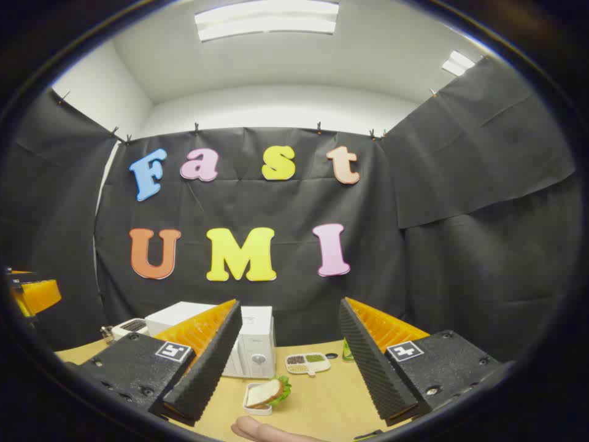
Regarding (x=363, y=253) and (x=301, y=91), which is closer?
(x=363, y=253)

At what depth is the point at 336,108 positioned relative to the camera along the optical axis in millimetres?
1751

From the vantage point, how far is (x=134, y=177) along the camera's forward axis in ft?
2.77

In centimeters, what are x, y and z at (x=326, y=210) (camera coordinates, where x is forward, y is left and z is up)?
(108.6, -18.1, 6.4)

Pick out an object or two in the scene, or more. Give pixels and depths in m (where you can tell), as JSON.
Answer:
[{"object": "small white rectangular dish", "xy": [259, 412]}, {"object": "microwave oven", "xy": [252, 341], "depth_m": 0.462}]

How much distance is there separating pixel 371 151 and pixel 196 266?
135.7 centimetres

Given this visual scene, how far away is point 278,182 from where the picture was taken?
110.3cm

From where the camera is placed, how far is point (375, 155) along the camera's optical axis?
1.20m

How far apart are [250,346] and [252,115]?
1978 mm

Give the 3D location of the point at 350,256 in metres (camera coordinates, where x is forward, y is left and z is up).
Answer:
(1.017, -0.306, -0.219)

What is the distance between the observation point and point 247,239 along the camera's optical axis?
1.00 m

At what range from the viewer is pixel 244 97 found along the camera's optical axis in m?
1.69

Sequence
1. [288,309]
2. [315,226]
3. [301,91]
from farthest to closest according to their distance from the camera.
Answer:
[301,91], [315,226], [288,309]

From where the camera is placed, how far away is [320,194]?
1095 mm

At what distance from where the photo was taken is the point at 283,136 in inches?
46.76

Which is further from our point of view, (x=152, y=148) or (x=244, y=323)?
(x=152, y=148)

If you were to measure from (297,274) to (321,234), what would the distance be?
0.897 feet

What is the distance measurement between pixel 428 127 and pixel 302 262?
111.1 centimetres
